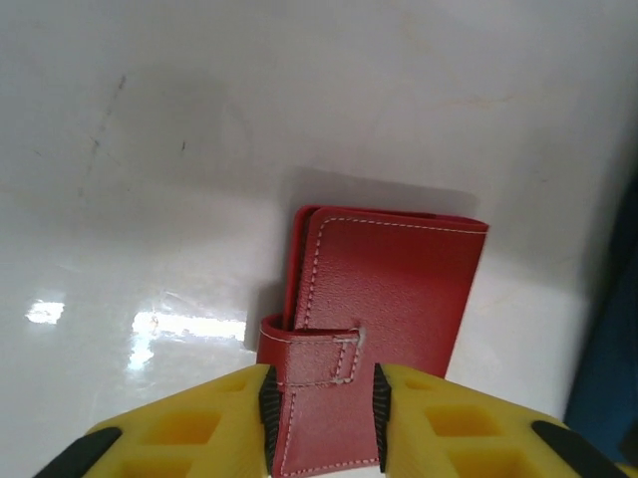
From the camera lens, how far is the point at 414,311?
14.6 cm

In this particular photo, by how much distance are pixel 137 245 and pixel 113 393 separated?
5.3 centimetres

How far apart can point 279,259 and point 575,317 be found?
0.544 ft

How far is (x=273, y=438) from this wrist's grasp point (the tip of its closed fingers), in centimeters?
1.7

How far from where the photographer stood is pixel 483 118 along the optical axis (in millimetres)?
149

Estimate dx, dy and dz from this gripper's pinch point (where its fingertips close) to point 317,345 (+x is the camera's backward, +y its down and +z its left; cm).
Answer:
(-4.0, 0.2, 0.2)

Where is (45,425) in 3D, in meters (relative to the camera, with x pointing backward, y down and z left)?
(-0.127, 0.062, 0.090)

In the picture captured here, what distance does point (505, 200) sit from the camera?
0.541ft

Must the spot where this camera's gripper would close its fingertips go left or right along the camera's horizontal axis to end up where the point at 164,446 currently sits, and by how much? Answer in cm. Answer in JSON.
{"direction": "left", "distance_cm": 2.5}

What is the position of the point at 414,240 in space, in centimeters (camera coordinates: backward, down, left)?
(-13.7, 0.1, -3.3)

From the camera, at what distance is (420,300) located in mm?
146

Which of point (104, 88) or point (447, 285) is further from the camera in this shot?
point (447, 285)

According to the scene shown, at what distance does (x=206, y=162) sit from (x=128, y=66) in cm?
3.3

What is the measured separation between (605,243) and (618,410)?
84 millimetres

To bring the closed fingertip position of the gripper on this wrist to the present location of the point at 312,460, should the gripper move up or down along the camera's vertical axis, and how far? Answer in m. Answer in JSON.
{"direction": "down", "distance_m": 0.051}

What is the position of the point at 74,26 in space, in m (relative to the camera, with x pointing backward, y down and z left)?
(-0.100, -0.054, 0.063)

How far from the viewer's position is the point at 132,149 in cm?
11.3

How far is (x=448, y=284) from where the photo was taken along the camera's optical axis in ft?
0.486

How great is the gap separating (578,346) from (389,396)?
0.189 metres

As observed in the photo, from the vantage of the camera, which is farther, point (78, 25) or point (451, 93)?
point (451, 93)

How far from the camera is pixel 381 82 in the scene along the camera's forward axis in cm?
13.2

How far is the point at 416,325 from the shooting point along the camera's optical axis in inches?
5.83

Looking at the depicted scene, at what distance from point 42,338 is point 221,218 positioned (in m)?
0.065

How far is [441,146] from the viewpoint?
5.78 inches

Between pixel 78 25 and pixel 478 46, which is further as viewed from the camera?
pixel 478 46
